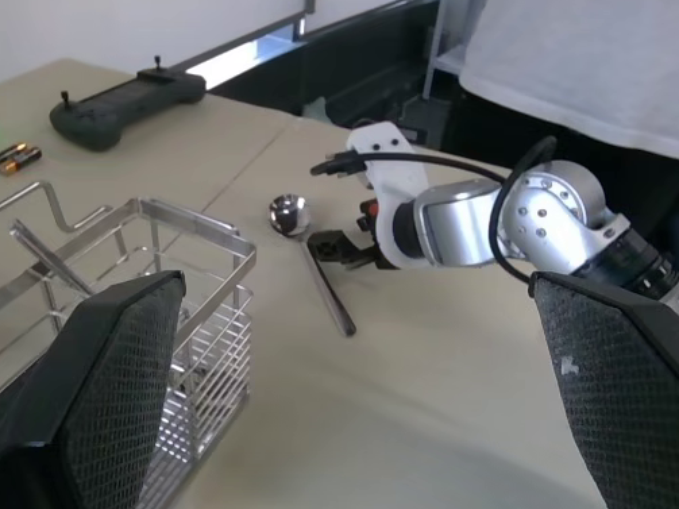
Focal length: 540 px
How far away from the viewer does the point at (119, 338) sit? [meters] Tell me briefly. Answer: Its depth is about 0.070 m.
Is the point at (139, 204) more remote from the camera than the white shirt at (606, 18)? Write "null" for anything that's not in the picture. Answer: no
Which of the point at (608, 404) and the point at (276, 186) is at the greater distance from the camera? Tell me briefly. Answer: The point at (276, 186) is the farther one.
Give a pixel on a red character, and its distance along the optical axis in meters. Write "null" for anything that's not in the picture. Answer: null
